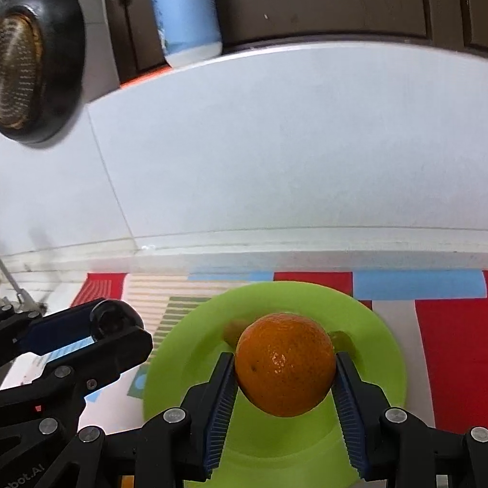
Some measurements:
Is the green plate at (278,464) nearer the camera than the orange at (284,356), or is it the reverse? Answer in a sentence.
For the green plate at (278,464) versus the orange at (284,356), closer to the camera is the orange.
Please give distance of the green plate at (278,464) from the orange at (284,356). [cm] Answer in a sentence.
The direct distance between the green plate at (278,464) and the orange at (284,356) works out to 13.2cm.
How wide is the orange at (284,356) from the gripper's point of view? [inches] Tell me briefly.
In reality, the orange at (284,356) is 1.4in wide.
